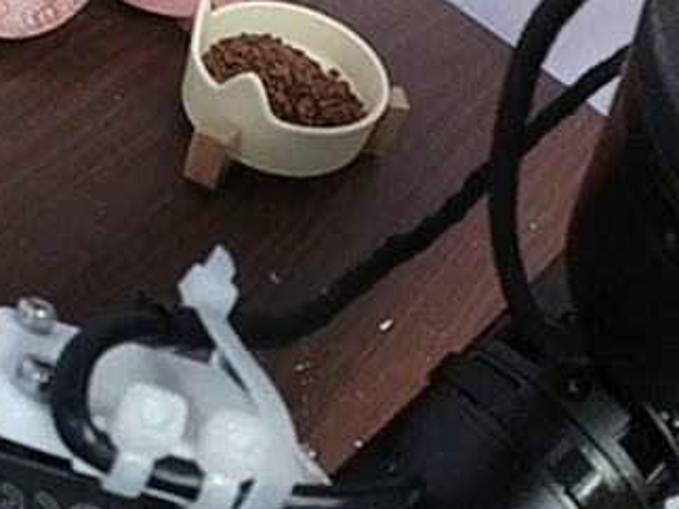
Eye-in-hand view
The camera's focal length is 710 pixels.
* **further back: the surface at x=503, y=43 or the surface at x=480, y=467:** surface at x=503, y=43
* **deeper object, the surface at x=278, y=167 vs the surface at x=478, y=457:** surface at x=278, y=167
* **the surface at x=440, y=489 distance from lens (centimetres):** 12.0
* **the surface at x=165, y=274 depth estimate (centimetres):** 36.9
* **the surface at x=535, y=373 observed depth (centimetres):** 12.8
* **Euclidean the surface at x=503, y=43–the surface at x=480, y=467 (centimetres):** 59.2
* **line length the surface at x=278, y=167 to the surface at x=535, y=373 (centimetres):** 30.5
